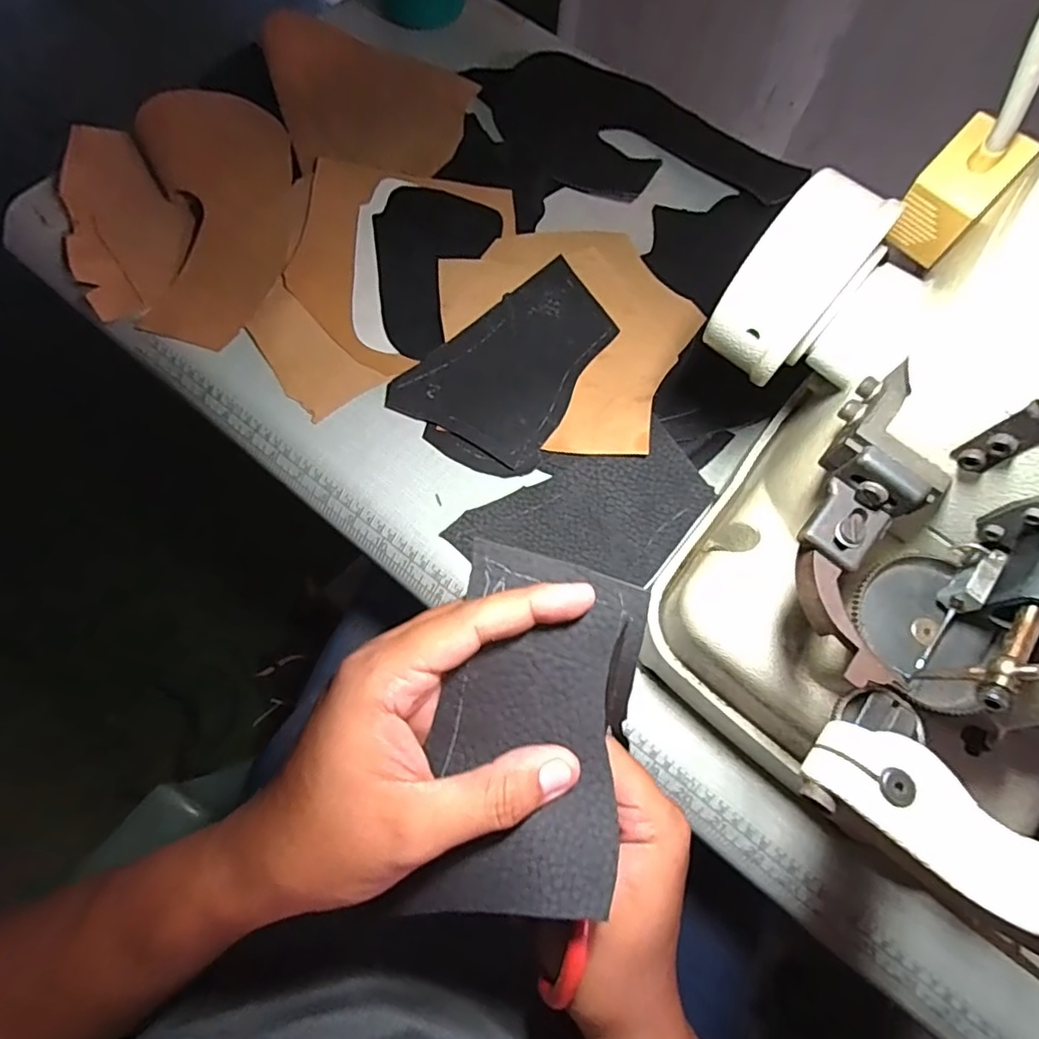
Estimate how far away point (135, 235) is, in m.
0.441
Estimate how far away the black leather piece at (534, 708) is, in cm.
24.2
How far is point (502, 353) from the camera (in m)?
0.417
